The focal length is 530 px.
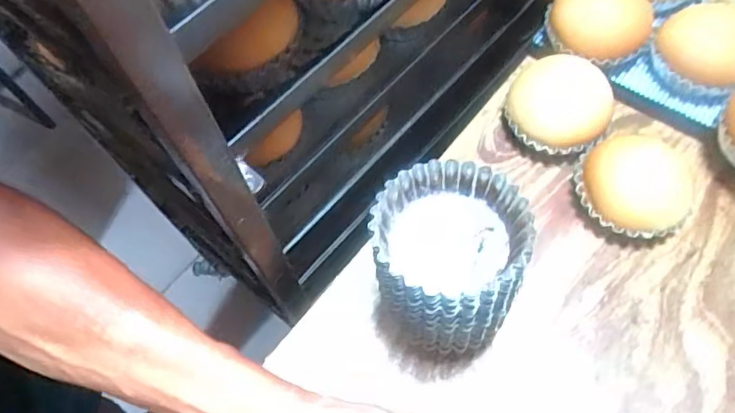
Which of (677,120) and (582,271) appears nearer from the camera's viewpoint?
(582,271)

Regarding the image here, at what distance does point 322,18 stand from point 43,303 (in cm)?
26.6

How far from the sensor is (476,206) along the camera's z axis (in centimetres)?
41.9

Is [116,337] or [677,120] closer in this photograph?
[116,337]

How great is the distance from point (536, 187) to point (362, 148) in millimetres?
180

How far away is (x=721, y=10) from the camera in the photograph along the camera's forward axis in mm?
498

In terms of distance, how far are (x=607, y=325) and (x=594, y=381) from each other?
4.7cm

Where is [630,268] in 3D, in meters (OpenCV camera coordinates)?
(0.229, 0.054, 0.465)

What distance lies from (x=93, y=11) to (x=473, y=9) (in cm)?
42.0

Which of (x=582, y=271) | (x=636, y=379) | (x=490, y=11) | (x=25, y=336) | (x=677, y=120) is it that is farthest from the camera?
(x=490, y=11)

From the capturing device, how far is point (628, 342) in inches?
17.24

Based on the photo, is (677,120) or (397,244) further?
(677,120)

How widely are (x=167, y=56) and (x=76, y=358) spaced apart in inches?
6.90

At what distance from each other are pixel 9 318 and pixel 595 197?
1.441ft

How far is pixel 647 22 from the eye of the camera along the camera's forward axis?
552mm

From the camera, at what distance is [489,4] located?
0.562 metres

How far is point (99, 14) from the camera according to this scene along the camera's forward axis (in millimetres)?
196

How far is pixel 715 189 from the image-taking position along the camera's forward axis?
1.616ft

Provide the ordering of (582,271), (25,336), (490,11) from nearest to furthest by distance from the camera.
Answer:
(25,336) → (582,271) → (490,11)

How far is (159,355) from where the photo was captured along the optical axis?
297mm

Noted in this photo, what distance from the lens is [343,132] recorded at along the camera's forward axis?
47.0 cm

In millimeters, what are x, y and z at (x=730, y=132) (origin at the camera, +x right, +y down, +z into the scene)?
(312, -64, 458)

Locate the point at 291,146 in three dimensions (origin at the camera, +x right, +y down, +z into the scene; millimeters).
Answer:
(-66, -53, 465)
